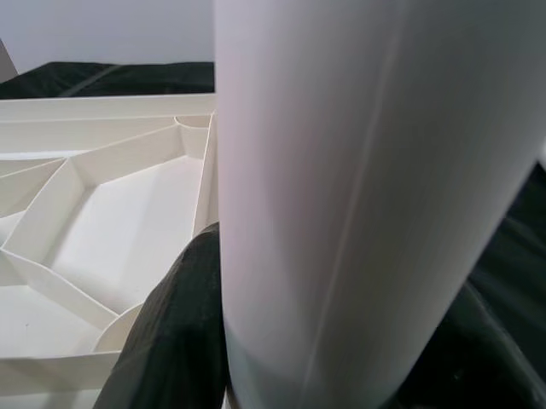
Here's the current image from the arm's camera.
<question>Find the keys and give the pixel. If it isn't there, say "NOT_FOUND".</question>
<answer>NOT_FOUND</answer>
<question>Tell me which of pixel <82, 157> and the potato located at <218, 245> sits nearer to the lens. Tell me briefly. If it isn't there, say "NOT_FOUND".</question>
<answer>NOT_FOUND</answer>
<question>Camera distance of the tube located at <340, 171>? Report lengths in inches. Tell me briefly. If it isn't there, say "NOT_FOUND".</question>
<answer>Estimated at 2.0 in.</answer>
